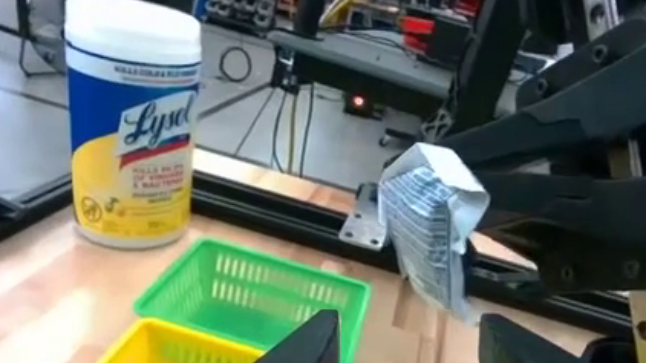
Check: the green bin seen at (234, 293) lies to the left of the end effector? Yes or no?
Yes
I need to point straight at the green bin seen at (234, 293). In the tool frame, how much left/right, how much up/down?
Left: 13.0 centimetres, down: 13.1 centimetres
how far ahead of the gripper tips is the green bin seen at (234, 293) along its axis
29.9 centimetres
